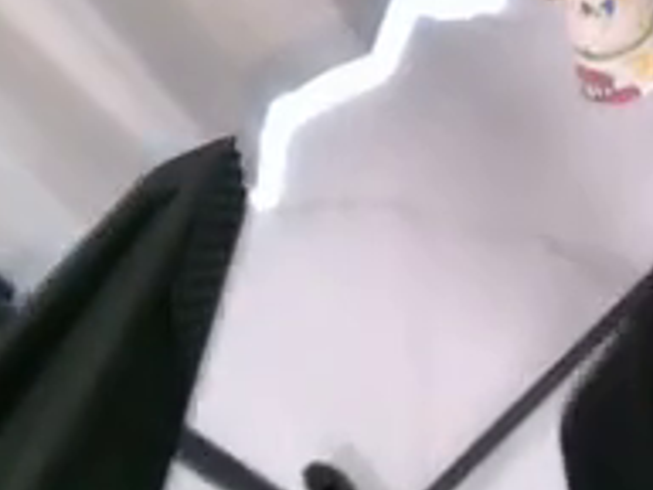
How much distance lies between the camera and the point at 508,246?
50.87 inches

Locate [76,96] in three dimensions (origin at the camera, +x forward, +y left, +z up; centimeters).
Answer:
(133.2, 27.3, 16.9)

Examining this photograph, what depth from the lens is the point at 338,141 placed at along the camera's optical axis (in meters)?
1.488

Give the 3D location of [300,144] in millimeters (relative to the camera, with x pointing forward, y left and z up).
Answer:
(1501, 26, 133)

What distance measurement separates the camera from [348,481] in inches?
47.60

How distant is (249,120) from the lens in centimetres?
147.2

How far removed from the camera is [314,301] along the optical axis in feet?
4.509

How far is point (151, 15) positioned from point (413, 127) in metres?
0.353

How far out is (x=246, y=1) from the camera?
1379mm

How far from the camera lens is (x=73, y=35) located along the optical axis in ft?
4.220

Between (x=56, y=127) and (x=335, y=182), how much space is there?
33.9cm

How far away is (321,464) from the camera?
123.5cm

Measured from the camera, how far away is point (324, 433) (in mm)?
1270

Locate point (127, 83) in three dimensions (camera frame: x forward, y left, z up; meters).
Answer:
(1.355, 0.222, 0.189)

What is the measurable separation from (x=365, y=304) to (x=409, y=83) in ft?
1.086
